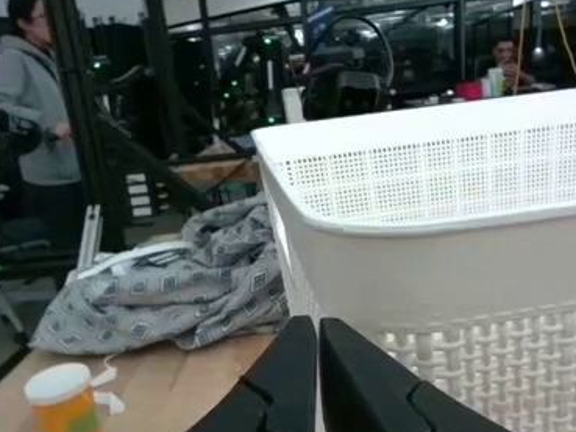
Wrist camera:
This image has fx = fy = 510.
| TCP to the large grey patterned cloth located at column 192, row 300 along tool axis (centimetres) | 38.4 |
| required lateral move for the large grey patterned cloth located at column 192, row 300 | left |
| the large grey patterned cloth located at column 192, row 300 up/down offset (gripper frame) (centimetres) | down: 16.6 |
